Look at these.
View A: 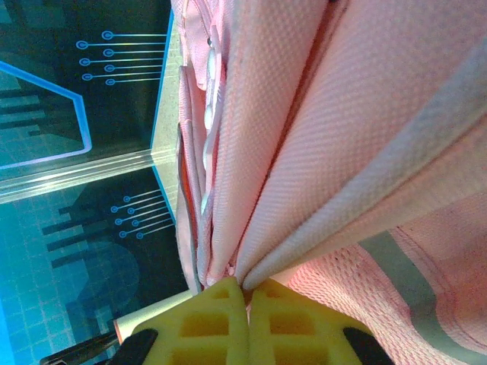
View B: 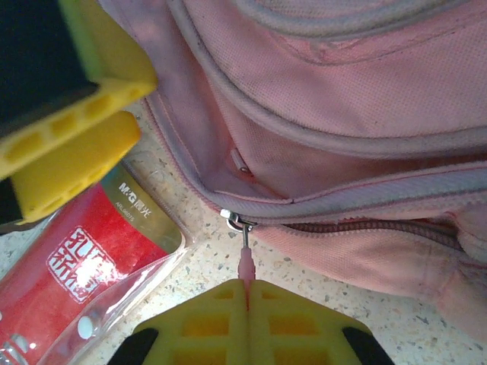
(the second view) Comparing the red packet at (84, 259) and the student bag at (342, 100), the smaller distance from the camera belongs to the student bag.
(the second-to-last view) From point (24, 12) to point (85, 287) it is 58.0 centimeters.
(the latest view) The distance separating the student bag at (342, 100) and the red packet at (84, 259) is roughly 16.7 centimeters.
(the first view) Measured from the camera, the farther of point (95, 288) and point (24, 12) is point (95, 288).
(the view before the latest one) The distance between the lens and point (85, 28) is 44.6 centimeters.
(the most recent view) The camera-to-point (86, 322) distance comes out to 17.4 centimeters.
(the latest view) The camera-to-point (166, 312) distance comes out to 7.1 centimeters.
